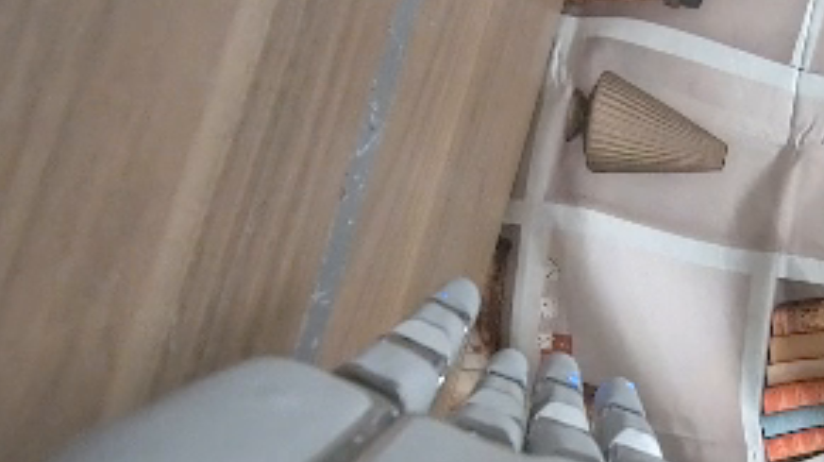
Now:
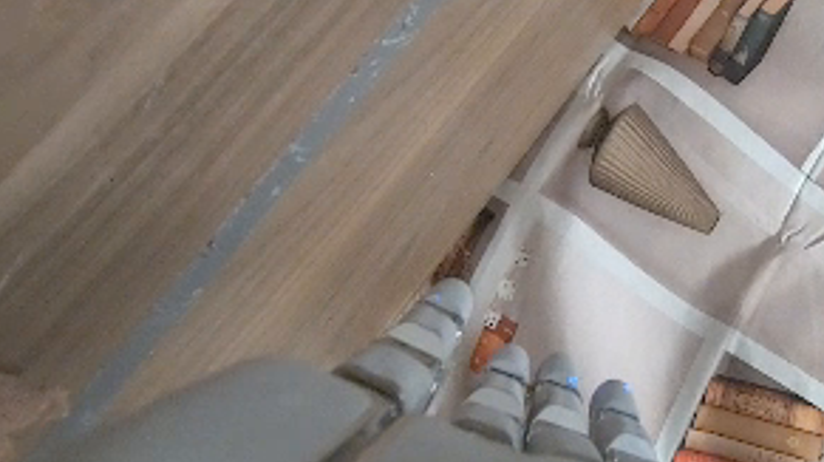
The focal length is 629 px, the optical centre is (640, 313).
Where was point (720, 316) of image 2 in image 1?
[760, 246]
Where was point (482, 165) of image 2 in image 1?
[484, 201]
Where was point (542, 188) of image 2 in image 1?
[546, 195]
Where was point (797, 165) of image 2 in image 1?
[786, 62]
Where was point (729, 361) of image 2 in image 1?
[783, 286]
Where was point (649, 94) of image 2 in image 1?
[616, 55]
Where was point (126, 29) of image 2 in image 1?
[127, 291]
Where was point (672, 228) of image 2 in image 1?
[684, 179]
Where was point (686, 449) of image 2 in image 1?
[771, 386]
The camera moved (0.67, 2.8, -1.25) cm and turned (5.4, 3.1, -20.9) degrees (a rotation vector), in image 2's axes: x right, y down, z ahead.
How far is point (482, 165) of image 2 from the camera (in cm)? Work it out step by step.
Match in image 1: (484, 201)
Lens distortion: small, but non-square pixels can throw off triangulation
Depth by eye ≈ 44.2 cm
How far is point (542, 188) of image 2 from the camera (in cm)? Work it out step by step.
Match in image 1: (546, 195)
Lens distortion: small, but non-square pixels can throw off triangulation
Depth by eye ≈ 51.1 cm
